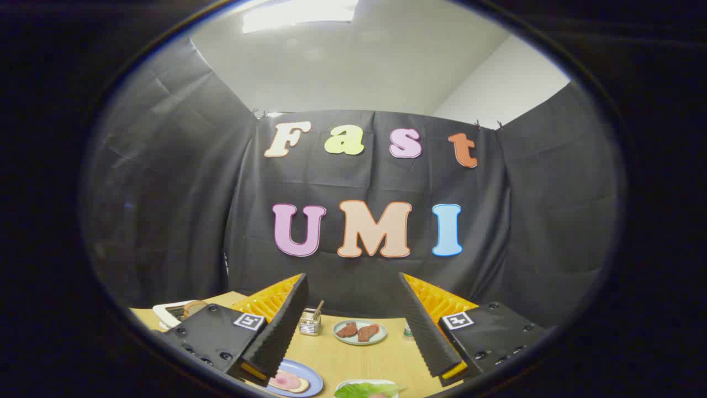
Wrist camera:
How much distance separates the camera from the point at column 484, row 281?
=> It's roughly 27.1 in from the lens.
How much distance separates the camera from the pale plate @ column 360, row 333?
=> It's roughly 20.4 in from the lens.
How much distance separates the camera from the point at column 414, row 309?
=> It's roughly 3.6 in from the lens.
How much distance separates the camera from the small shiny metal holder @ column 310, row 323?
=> It's roughly 19.9 in from the lens.
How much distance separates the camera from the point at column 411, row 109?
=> It's roughly 94.6 in from the lens.
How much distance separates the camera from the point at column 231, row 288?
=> It's roughly 31.3 in from the lens.
